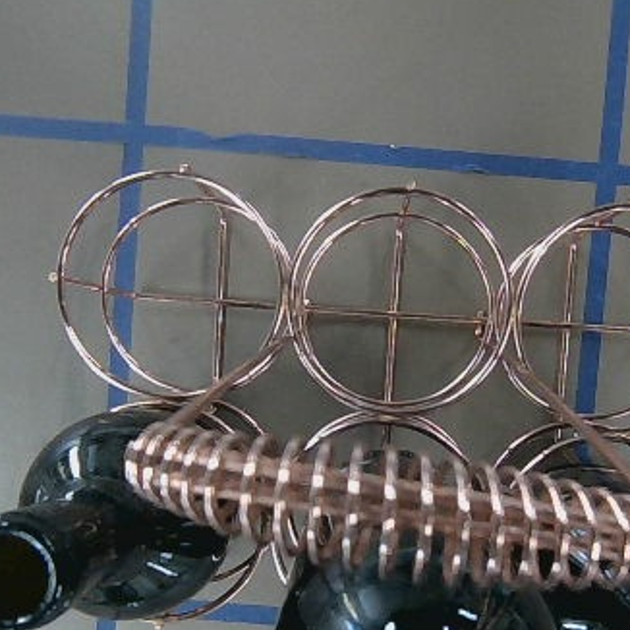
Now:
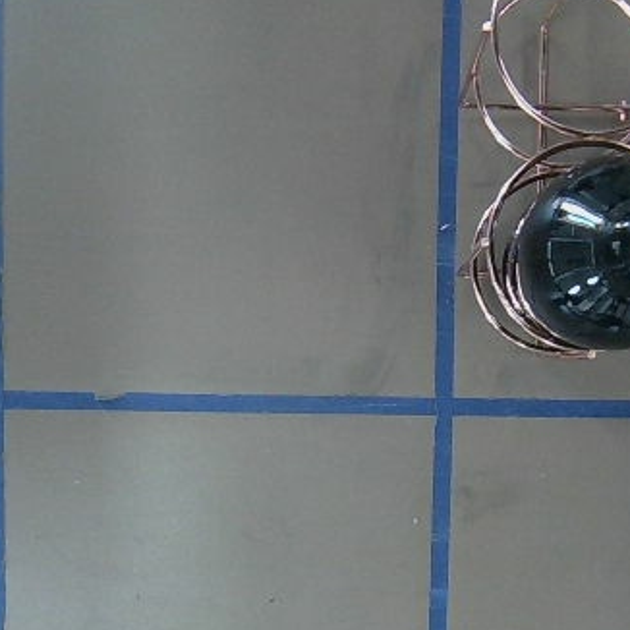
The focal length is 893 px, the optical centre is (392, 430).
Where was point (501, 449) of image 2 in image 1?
out of view
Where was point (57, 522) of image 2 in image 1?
out of view
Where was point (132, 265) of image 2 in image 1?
out of view
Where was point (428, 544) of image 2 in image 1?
out of view
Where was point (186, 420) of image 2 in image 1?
out of view
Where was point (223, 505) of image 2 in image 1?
out of view
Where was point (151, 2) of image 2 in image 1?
out of view
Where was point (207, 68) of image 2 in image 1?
out of view
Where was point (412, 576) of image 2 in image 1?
out of view
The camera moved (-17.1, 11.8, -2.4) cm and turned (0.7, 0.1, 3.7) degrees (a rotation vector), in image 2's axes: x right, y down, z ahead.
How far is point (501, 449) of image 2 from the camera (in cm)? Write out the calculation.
Same point in image 1: out of view, so can't triangulate
Depth by eye ≈ 49.1 cm
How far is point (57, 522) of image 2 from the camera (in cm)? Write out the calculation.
Same point in image 1: out of view, so can't triangulate
Depth by eye ≈ 49.2 cm
